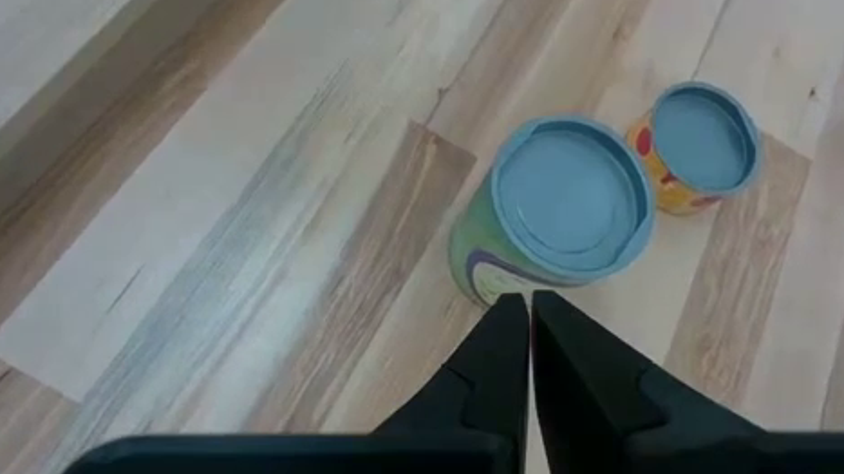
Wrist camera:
Which way, left or right, should the orange can seen at <694, 138> be dragged across the image to reach the tall can seen at <553, 225>? Answer: left
Would 23 cm of travel straight ahead put the fingertips short of the tall can seen at <553, 225>? Return a boolean. Answer: false
In image coordinates, must the tall can seen at <553, 225> move up or down to reach the orange can seen at <694, 138>? Answer: up
